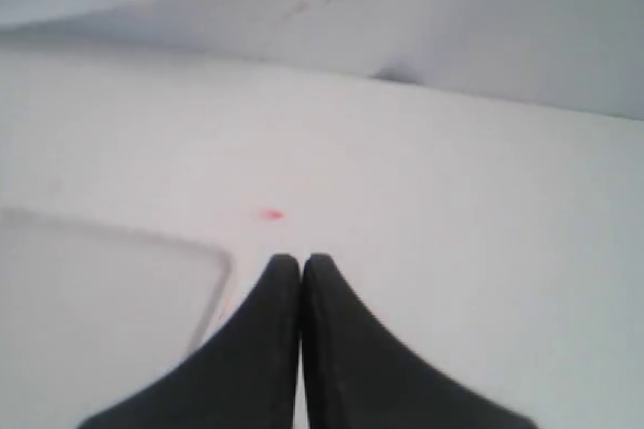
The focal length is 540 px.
The three-part move needed to put the fingertips on the tray @ (108, 336) is 14.0 cm to the left, 19.1 cm down and 24.7 cm forward.
